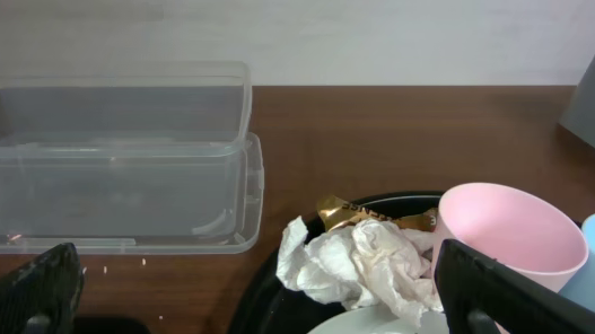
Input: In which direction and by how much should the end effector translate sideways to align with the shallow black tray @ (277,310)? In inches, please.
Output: 0.5 in right
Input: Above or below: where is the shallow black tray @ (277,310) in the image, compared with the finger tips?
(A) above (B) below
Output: B
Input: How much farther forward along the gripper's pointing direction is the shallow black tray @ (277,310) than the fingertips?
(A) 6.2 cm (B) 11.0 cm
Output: B
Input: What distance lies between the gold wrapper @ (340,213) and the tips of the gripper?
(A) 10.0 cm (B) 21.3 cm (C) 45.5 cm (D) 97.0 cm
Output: B
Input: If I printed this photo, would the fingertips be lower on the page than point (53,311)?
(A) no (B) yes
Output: A
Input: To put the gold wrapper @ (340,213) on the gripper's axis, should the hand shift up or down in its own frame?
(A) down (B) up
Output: A
